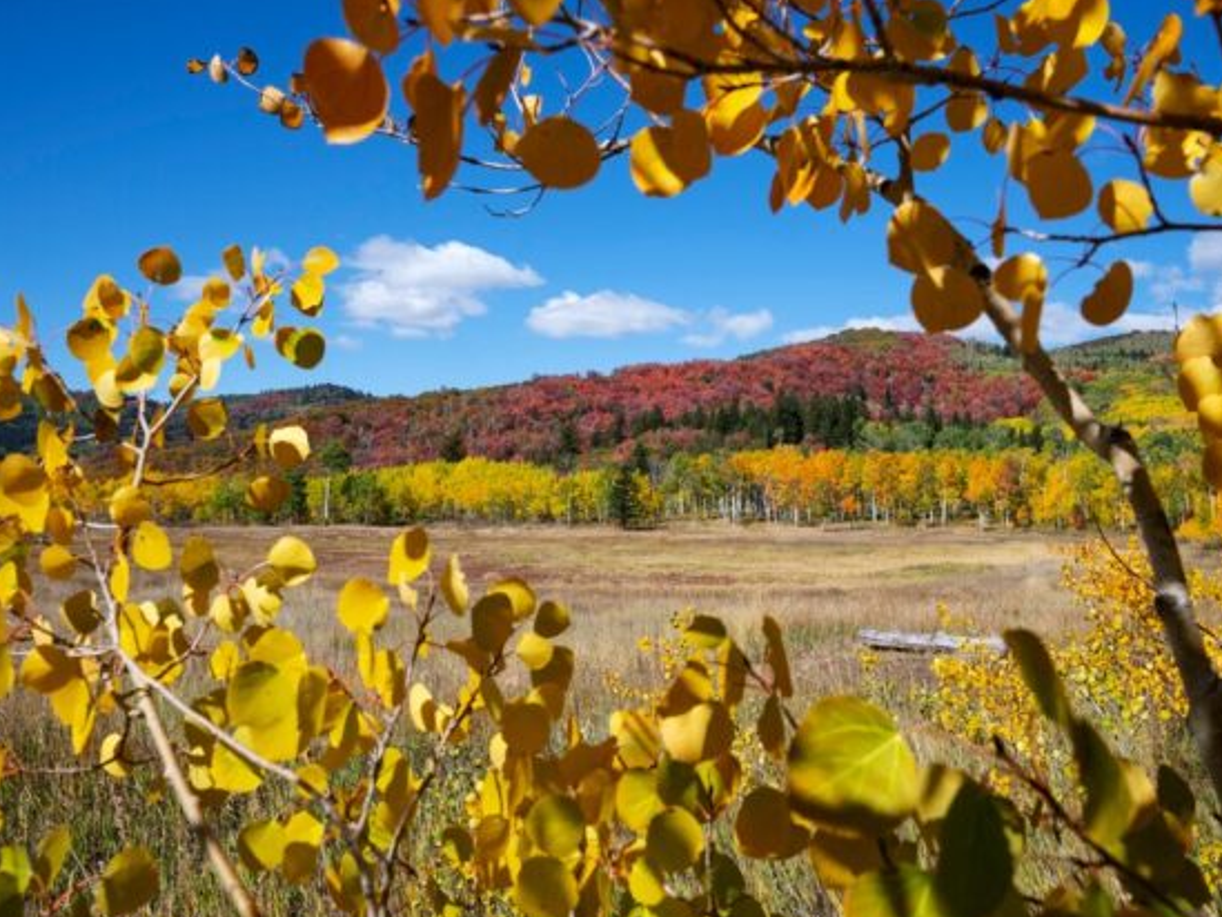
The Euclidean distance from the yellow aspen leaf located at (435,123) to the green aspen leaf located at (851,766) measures 27.2 cm.
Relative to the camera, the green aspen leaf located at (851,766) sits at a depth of 35.3 cm.
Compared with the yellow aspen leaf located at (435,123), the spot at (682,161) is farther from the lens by 6.8 cm.
